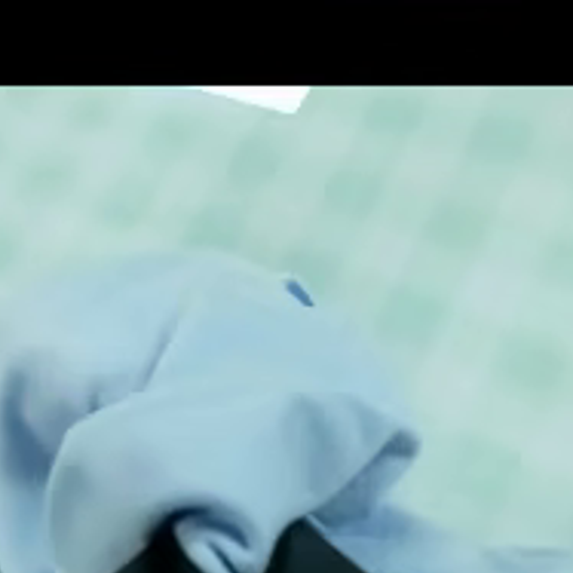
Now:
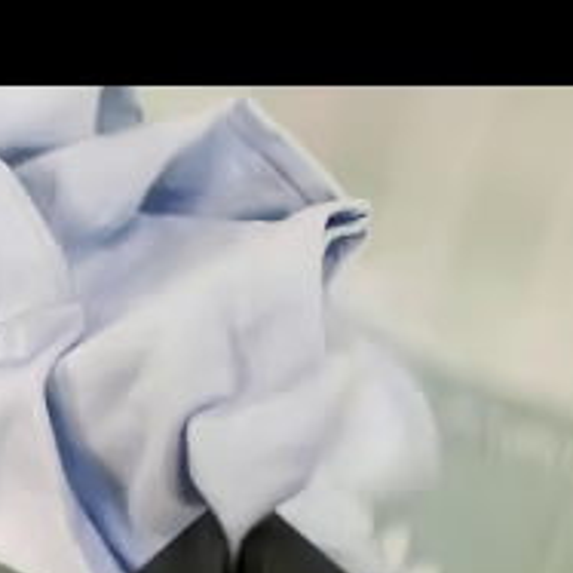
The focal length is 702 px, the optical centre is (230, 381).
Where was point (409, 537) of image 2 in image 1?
out of view
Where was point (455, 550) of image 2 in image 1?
out of view
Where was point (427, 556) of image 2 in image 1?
out of view
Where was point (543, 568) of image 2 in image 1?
out of view
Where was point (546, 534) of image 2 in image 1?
out of view
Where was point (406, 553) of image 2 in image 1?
out of view
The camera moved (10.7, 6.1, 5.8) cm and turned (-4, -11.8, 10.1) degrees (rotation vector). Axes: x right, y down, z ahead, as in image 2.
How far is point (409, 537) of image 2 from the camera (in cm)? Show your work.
In image 1: out of view, so can't triangulate
Depth by eye ~ 32.7 cm
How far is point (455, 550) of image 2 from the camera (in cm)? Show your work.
In image 1: out of view, so can't triangulate
Depth by eye ~ 32.0 cm
